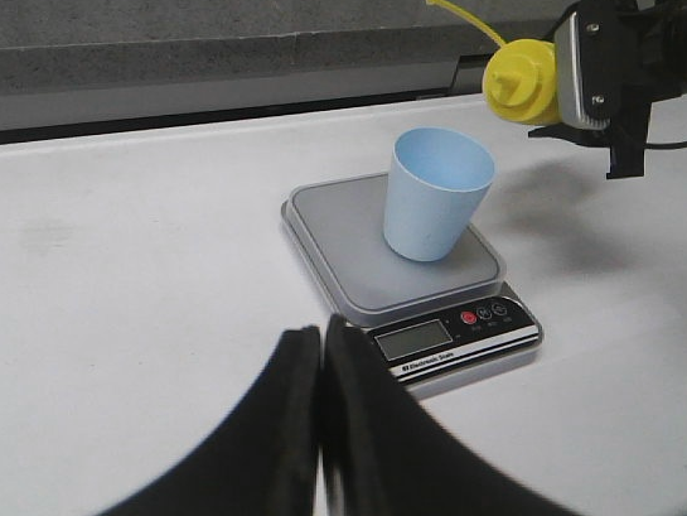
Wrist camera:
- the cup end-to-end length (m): 0.101
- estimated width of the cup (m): 0.065
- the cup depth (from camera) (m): 0.479
